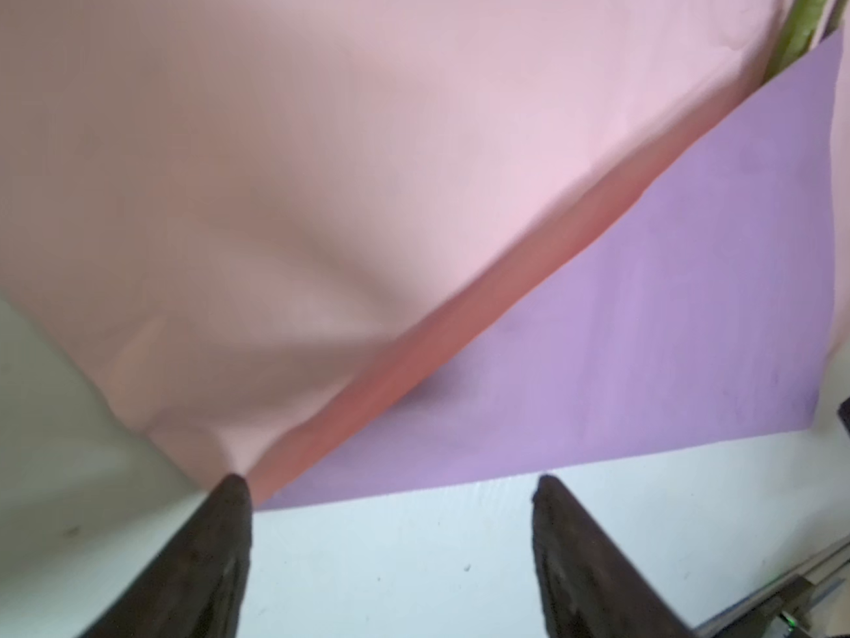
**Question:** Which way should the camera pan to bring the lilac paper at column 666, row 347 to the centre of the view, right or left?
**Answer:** Right

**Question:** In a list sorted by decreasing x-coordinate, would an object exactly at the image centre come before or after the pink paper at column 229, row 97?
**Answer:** Before

